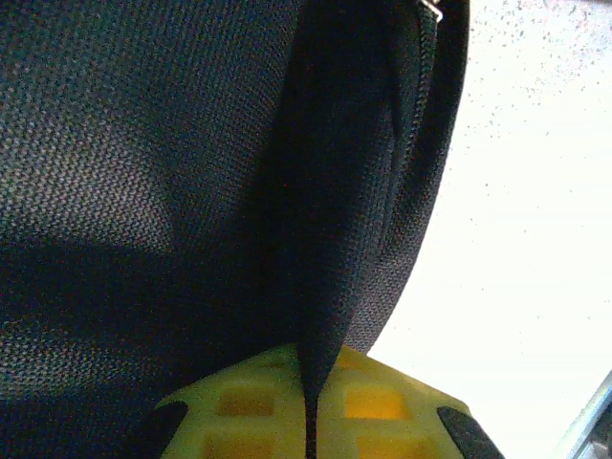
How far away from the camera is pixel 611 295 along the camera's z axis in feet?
0.878

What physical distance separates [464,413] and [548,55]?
0.230 metres

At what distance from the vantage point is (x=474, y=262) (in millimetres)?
197

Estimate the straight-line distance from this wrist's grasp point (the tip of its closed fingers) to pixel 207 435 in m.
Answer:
0.039

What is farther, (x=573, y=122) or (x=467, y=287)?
(x=573, y=122)

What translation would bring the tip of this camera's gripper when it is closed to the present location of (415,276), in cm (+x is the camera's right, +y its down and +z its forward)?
(5.1, -1.1, 8.6)

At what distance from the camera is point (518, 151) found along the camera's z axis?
0.679 feet

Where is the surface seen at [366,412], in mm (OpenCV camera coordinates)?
(12, 36, 72)

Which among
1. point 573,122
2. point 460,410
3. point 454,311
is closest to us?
point 460,410

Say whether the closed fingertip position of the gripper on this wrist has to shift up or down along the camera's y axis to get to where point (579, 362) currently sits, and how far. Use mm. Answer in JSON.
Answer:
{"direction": "down", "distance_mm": 58}

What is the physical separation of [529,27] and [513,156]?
0.071 m

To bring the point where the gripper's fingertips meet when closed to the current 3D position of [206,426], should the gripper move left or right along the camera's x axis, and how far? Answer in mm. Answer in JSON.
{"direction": "left", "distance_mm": 17}

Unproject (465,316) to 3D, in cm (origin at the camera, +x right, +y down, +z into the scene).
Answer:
(8.5, 4.6, 19.7)

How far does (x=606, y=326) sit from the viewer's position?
0.269 meters

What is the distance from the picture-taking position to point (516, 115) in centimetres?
20.4

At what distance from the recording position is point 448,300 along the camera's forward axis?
19.1cm

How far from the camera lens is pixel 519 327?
0.723 feet

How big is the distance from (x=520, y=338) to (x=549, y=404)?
0.062 metres

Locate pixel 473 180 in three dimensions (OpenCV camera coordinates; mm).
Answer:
(87, -25, 192)

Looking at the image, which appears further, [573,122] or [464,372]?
[573,122]

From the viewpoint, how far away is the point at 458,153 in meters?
0.185

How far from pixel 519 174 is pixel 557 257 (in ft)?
0.218

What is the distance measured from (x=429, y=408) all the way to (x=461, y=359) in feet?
0.509

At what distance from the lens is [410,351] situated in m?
0.181

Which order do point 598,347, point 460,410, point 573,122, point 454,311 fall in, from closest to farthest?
point 460,410
point 454,311
point 573,122
point 598,347

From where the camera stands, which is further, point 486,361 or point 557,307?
point 557,307
